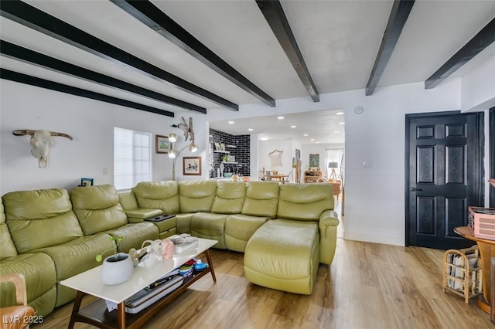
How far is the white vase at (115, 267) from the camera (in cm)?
156.2
